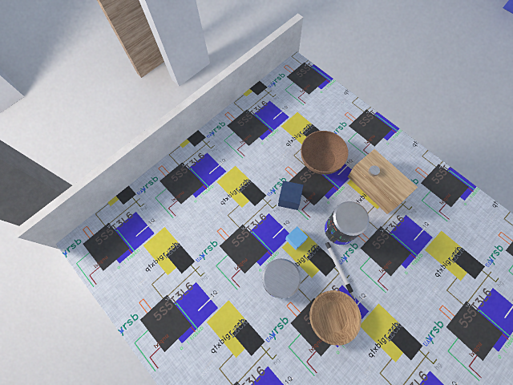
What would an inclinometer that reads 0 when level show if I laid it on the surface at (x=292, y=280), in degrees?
About 0 degrees.
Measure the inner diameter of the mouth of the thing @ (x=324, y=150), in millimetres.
About 113 mm.
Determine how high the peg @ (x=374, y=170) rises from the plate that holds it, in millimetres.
About 10 mm.
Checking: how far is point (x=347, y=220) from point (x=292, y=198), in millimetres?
About 141 mm.
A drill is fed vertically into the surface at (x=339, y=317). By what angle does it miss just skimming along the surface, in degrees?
About 90 degrees.
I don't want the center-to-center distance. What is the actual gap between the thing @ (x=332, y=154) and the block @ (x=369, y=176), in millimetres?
About 22 mm.
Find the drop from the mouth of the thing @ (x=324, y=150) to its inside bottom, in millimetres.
About 43 mm.
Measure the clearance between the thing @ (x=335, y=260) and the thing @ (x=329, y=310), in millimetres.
About 18 mm.
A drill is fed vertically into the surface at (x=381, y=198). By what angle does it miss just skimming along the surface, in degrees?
About 0 degrees.
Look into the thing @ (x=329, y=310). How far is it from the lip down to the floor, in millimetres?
About 25 mm.
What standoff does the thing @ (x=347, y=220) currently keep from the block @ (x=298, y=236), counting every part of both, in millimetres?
About 48 mm.
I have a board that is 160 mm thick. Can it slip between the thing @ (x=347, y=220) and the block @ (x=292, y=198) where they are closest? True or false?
False.
